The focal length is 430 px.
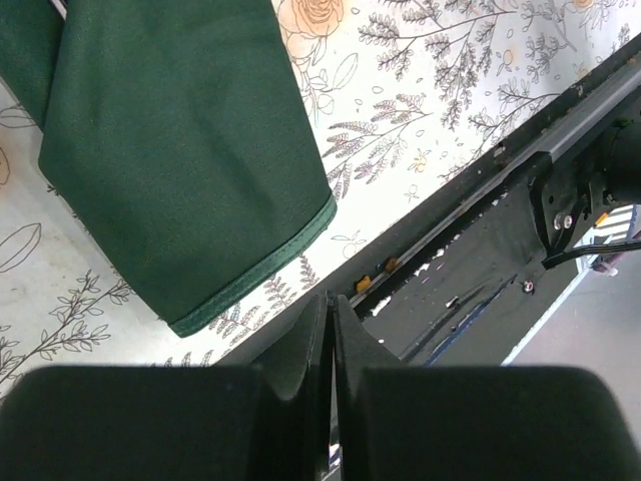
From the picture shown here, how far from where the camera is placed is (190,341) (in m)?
0.185

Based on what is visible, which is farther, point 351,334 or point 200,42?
point 200,42

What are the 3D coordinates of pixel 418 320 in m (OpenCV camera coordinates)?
(0.060, 0.049, 0.260)

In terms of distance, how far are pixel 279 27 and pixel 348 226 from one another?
9.6 cm

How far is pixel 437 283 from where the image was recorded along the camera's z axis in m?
0.264

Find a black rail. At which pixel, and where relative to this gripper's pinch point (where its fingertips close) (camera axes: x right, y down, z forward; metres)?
(511, 242), offset (0.131, -0.019, 0.147)

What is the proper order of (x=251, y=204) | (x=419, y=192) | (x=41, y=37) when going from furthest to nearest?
(x=419, y=192) > (x=251, y=204) > (x=41, y=37)

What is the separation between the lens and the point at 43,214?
0.149 meters

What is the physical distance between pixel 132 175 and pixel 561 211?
0.955 feet

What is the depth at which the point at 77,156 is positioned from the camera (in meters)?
0.134

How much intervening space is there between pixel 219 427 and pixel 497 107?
279 mm

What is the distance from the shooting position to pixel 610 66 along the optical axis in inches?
13.14

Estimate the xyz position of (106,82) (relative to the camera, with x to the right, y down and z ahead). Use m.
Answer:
(-0.065, -0.048, 0.133)

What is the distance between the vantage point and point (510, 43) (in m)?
0.260

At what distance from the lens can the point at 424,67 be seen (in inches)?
8.96

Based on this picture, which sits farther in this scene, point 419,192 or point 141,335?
point 419,192

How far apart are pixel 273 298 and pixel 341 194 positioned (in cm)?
6.0

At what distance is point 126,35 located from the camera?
13.4 cm
